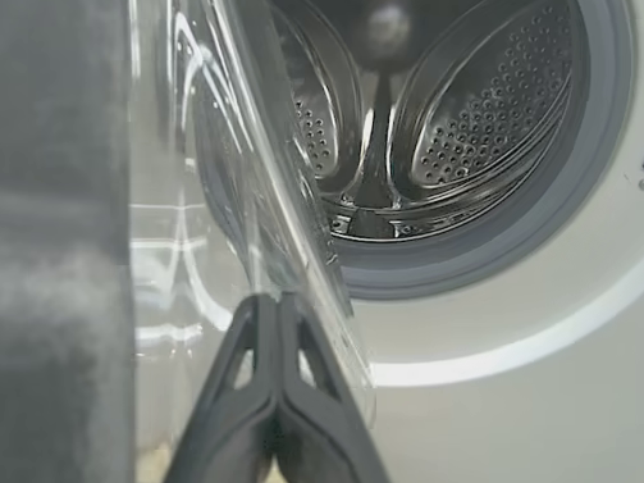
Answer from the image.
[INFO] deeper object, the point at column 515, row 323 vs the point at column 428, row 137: point at column 428, row 137
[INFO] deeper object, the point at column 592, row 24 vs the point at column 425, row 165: point at column 425, row 165
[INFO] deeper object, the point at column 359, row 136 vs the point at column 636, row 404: point at column 359, row 136
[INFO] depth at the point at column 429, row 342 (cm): 53.7
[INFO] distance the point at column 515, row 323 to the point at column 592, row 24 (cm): 23.1
